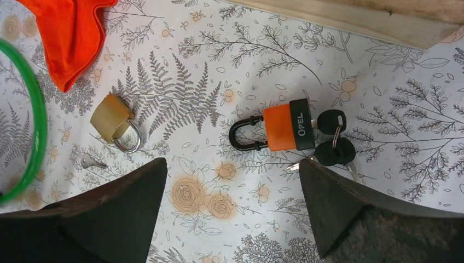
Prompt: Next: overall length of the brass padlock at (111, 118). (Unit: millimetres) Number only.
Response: 69

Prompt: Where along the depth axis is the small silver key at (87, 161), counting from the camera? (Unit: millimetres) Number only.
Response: 312

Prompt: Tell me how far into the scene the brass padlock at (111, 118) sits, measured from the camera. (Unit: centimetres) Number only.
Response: 27.6

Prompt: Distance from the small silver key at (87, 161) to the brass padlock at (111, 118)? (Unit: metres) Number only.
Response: 0.084

